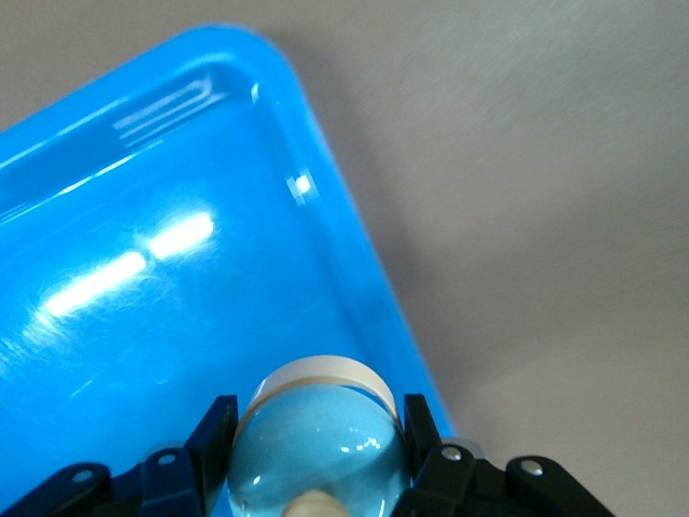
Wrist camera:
The distance between the lens and the bright-blue plastic tray at (129, 259) is 8.5 inches.
Comparing the pale-blue domed bell at (319, 445) and pixel (34, 425), the smaller distance from the camera belongs to the pale-blue domed bell at (319, 445).
The camera depth at pixel (341, 321) is 8.5 inches.
From the viewpoint of this photo, pixel (328, 207) is 6.8 inches away.
